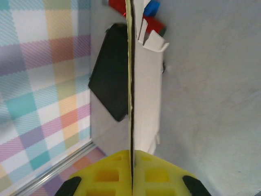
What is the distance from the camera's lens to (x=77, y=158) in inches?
37.49

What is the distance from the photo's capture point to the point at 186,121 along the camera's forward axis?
48.6cm

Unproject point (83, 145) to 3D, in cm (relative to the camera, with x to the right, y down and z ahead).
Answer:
(-27.9, 29.0, 99.5)

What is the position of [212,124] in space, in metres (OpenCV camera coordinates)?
(0.229, 0.070, 0.434)

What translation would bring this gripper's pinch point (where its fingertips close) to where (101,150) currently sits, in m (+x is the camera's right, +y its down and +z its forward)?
(-0.163, 0.277, 0.871)

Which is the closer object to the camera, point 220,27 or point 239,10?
point 239,10

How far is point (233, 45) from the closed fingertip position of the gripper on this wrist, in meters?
0.360

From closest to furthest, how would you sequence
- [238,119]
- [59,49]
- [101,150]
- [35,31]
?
[238,119] → [35,31] → [59,49] → [101,150]

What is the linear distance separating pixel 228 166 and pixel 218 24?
0.380 metres

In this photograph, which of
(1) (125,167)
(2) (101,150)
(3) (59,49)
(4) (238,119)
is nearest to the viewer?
(1) (125,167)

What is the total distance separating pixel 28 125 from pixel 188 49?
2.080ft

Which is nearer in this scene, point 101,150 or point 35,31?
point 35,31

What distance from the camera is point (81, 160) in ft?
3.120

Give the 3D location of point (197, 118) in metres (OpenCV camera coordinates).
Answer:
(0.197, 0.057, 0.459)

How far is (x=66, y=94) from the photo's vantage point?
695 mm

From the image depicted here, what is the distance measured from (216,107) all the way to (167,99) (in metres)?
0.140

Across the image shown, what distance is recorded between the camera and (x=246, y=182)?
0.431m

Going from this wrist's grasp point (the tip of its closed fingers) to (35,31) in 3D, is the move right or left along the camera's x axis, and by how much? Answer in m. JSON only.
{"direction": "left", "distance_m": 0.284}

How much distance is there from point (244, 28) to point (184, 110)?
245mm

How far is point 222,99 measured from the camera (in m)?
0.392

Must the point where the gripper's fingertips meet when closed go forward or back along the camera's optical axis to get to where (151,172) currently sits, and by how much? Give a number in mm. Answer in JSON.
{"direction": "back", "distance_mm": 22}

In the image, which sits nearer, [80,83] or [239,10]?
[239,10]

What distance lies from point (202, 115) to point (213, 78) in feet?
0.364

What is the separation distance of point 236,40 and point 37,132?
0.751 m

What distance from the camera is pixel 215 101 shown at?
16.00 inches

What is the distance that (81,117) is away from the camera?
2.784 ft

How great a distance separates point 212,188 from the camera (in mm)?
517
